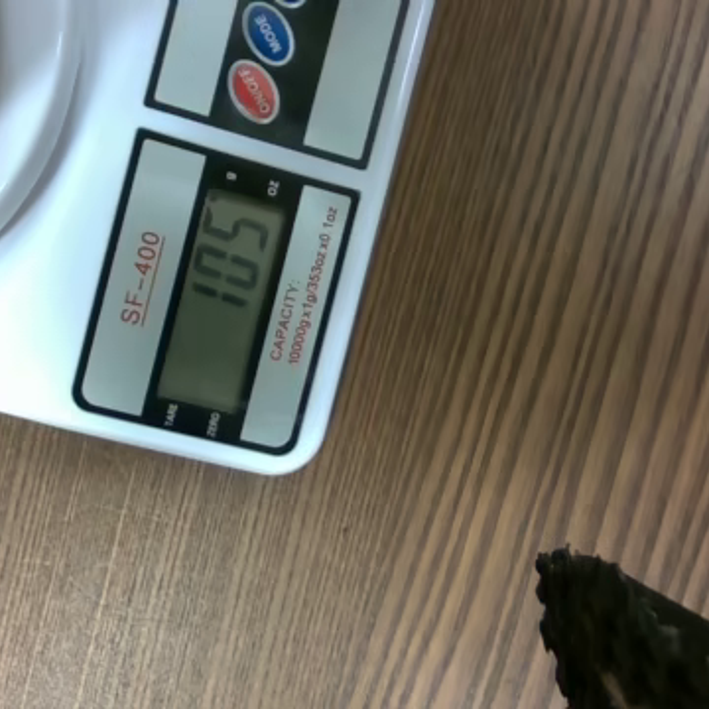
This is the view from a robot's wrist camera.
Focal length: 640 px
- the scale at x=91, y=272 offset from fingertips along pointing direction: 7 centimeters
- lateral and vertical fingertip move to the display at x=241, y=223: Left: 0 centimeters; up: 3 centimeters
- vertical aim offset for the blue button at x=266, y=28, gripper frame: Up: 8 centimeters
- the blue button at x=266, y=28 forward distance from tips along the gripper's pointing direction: 10 centimeters
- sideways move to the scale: Left: 4 centimeters
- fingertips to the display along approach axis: 8 centimeters
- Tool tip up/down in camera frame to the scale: Up
